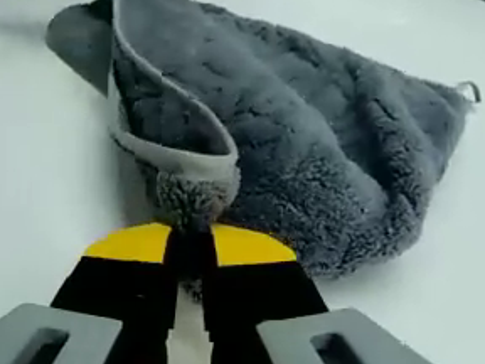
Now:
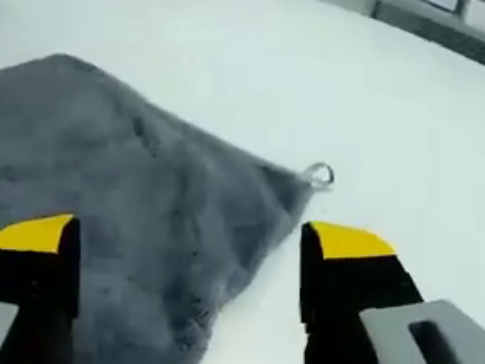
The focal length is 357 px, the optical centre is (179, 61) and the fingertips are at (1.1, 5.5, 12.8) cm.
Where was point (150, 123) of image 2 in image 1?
[301, 39]
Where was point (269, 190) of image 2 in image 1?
[434, 91]
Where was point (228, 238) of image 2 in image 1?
[414, 121]
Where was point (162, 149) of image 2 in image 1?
[324, 58]
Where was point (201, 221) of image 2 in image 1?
[386, 102]
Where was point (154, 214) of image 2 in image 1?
[334, 103]
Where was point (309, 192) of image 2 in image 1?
[465, 103]
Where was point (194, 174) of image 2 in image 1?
[363, 67]
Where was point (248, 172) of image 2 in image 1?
[409, 77]
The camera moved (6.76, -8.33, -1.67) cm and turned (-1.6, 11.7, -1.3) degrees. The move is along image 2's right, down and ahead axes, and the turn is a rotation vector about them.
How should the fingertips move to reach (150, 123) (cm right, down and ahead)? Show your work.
In image 1: (301, 39)
Lens distortion: small
With the camera's turn undone = (301, 39) rotated by (1.6, -11.7, 1.3) degrees = (225, 32)
Parallax in y = 32 - 123 = -91 px
Pixels from centre = 32 - 61 = -29 px
Depth = (focal length · move down - pixels from centre · move ahead) / parallax = (357 · (-8.33) - (-29) · (-1.67)) / (-91) = (-2973.81 - 48.43) / (-91) = -3022.24 / (-91) = 33.2 cm
Right of the camera = (x - centre x) · depth / focal length = (150 - 179) · 33.2 / 357 = -2.7 cm
Down from the camera = (y - centre y) · depth / focal length = (123 - 61) · 33.2 / 357 = 5.8 cm
From the fingertips = (right, down, depth) - fingertips = (-2.7, 5.8, 33.2) - (1.1, 5.5, 12.8) = (-3.8, 0.3, 20.4) cm
Between the fingers? no
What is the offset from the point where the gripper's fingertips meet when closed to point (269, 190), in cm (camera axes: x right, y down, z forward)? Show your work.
In image 1: (434, 91)
Lens distortion: large, but it has little effect on this depth
With the camera's turn undone = (434, 91) rotated by (1.6, -11.7, 1.3) degrees = (336, 83)
Parallax in y = 83 - 190 = -107 px
Pixels from centre = 83 - 61 = 22 px
Depth = (focal length · move down - pixels from centre · move ahead) / parallax = (357 · (-8.33) - 22 · (-1.67)) / (-107) = (-2973.81 - (-36.74)) / (-107) = -2937.07 / (-107) = 27.4 cm
Right of the camera ≈ 7.4 cm
Down from the camera ≈ 10.7 cm
From the fingertips = (right, down, depth) - fingertips = (7.4, 10.7, 27.4) - (1.1, 5.5, 12.8) = (6.3, 5.2, 14.6) cm
Between the fingers? no
